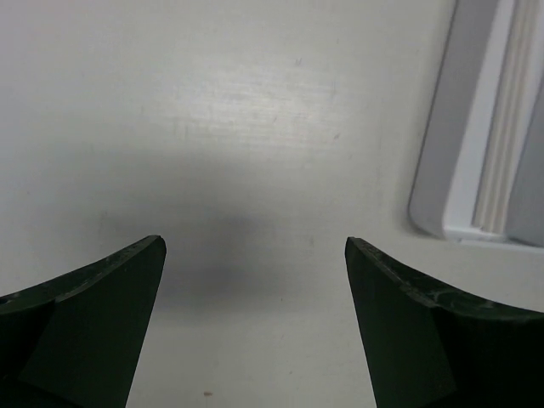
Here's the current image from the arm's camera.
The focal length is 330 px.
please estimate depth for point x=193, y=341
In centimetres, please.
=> approx. 26.4 centimetres
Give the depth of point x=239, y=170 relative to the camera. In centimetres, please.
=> approx. 24.4 centimetres
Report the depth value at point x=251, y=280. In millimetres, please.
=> approx. 262 millimetres
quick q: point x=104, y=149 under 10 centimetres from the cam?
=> no
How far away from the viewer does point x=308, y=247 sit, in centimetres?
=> approx. 26.5 centimetres
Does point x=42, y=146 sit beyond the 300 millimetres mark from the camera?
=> no
